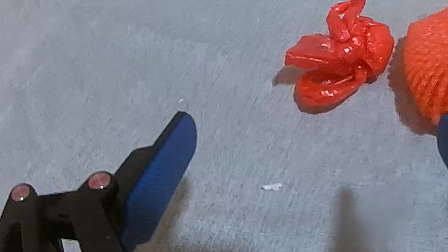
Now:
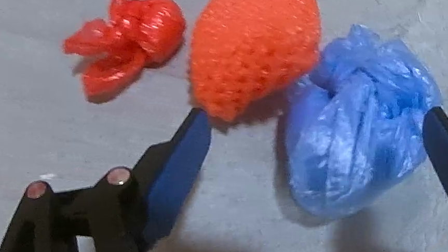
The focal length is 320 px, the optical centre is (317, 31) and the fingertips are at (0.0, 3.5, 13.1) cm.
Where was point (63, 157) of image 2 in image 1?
[286, 166]
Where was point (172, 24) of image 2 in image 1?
[390, 45]
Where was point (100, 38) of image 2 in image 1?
[330, 53]
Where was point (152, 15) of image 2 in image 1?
[375, 35]
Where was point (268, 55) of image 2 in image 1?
out of view
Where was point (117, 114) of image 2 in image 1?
[339, 124]
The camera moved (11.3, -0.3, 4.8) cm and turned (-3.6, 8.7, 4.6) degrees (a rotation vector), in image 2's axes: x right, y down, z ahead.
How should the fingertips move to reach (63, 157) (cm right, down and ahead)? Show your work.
Same point in image 1: (286, 166)
Lens distortion: too large to triangulate
Depth ≈ 13.6 cm
Right of the camera ≈ -15.4 cm
Down from the camera ≈ 7.6 cm
Offset = (right, down, depth) - fingertips = (-15.4, 7.6, 13.6) - (0.0, 3.5, 13.1) = (-15.4, 4.1, 0.5) cm
Between the fingers? no
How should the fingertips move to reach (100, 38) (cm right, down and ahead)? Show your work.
Same point in image 1: (330, 53)
Lens distortion: too large to triangulate
Depth ≈ 16.9 cm
Right of the camera ≈ -13.8 cm
Down from the camera ≈ 0.4 cm
Offset = (right, down, depth) - fingertips = (-13.8, 0.4, 16.9) - (0.0, 3.5, 13.1) = (-13.8, -3.1, 3.8) cm
Between the fingers? no
